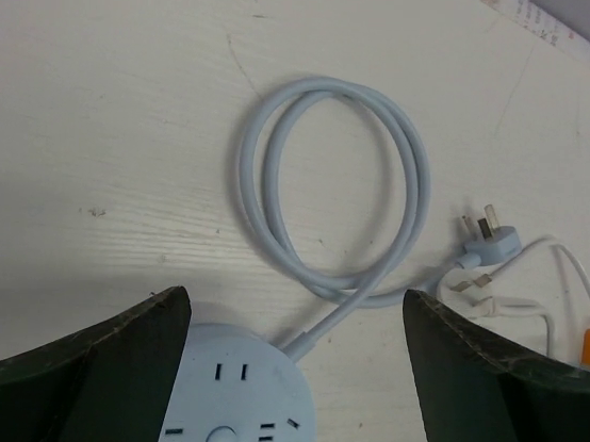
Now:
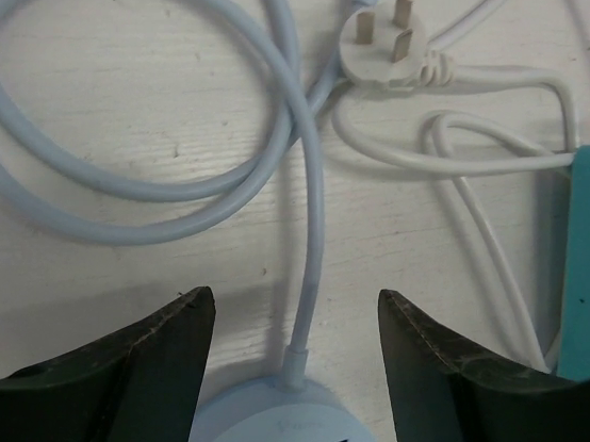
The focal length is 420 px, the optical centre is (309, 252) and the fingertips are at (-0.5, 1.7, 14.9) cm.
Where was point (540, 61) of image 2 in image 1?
[539, 297]
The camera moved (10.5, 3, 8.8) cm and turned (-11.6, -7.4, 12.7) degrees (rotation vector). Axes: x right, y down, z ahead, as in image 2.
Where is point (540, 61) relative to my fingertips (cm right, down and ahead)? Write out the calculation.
Same point in image 1: (539, 297)
Lens distortion: small
Corrected for the turn = (539, 297) rotated by (11.6, 7.4, -12.7) degrees = (613, 149)
Parallax in y = 149 − 61 = 88 px
Pixels from centre = 149 − 252 = -103 px
Depth = (focal length × move down − pixels from centre × move ahead) / parallax = (420 × 3 − (-103) × 8.8) / 88 = (1260 − (-906.4)) / 88 = 2166.4 / 88 = 24.6 cm
Right of the camera ≈ 13.7 cm
Down from the camera ≈ -11.4 cm
Offset = (right, down, depth) − fingertips = (13.7, -11.4, 24.6) − (-0.5, 1.7, 14.9) = (14.2, -13.1, 9.7) cm
Between the fingers? no
